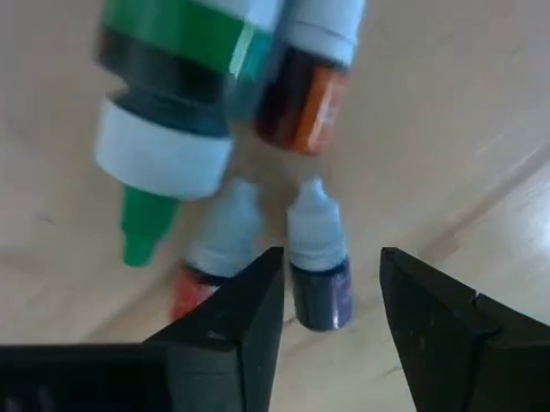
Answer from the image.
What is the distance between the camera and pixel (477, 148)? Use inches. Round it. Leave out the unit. 5
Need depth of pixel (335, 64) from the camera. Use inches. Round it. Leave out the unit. 3
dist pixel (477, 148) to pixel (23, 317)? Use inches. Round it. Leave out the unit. 6
